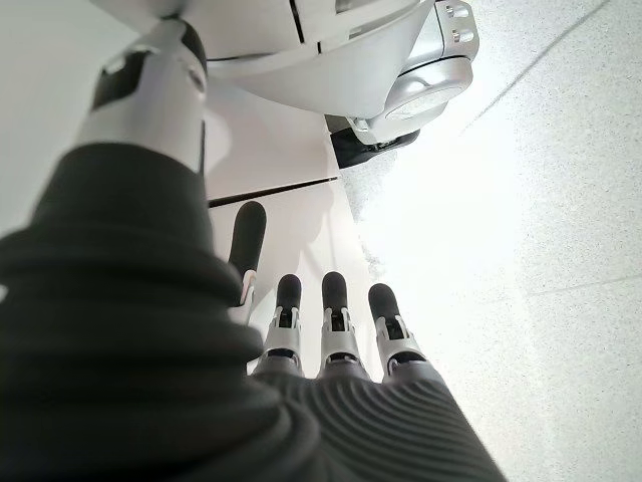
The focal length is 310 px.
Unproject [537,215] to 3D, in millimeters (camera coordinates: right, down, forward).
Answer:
(406, -12, 553)

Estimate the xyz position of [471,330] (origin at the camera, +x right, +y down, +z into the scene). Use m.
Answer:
(0.325, 0.206, 0.608)

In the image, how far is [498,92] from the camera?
53.6 centimetres

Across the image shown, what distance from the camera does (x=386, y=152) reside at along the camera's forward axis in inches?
23.21

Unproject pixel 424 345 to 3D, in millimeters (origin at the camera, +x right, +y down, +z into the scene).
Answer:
(246, 245, 632)

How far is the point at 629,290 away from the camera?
0.54 metres

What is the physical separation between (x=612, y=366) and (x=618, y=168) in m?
0.34

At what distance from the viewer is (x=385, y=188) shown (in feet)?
1.98

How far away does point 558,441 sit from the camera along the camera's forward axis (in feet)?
1.96

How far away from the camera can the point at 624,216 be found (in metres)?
0.53

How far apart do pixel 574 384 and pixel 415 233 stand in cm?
38.3

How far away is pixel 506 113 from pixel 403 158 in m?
0.17

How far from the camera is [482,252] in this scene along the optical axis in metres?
0.58

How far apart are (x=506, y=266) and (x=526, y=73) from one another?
325mm

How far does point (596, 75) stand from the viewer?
1.642 ft

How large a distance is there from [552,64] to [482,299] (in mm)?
408

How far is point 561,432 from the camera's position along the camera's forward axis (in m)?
0.59

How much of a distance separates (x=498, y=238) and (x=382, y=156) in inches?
9.94
